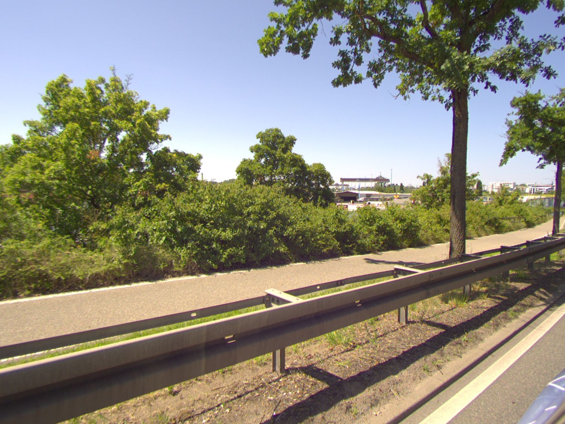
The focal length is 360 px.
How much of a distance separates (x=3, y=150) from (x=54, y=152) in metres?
1.85

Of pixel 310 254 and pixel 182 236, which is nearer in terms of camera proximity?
pixel 182 236

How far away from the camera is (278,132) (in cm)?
1661

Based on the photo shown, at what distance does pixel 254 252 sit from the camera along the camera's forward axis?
7795 mm

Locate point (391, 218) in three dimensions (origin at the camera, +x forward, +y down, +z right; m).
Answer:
(12.16, 0.21, 3.64)

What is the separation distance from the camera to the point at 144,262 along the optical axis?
584 centimetres

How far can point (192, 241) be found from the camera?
697 cm

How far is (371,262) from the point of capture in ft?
27.0

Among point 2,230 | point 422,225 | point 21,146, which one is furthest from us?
point 422,225

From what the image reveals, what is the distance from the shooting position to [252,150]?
17333mm

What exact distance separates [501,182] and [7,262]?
4776 centimetres

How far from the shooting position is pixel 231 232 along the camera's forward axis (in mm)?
7144

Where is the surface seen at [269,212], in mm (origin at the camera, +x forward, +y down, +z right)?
(8176, 19, -292)

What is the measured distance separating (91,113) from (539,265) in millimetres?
10932

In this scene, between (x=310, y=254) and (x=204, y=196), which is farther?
(x=310, y=254)

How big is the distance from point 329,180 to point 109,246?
1259 centimetres

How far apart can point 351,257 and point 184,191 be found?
425cm

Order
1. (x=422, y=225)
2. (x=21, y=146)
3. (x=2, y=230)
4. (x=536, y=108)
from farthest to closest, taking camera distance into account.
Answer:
(x=536, y=108) → (x=422, y=225) → (x=21, y=146) → (x=2, y=230)

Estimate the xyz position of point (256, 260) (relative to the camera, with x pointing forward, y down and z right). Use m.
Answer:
(7.40, 0.96, -0.55)

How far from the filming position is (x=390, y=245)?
11245 mm

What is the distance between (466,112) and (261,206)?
447cm

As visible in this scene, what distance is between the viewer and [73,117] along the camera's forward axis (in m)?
7.39

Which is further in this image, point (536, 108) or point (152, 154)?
point (536, 108)
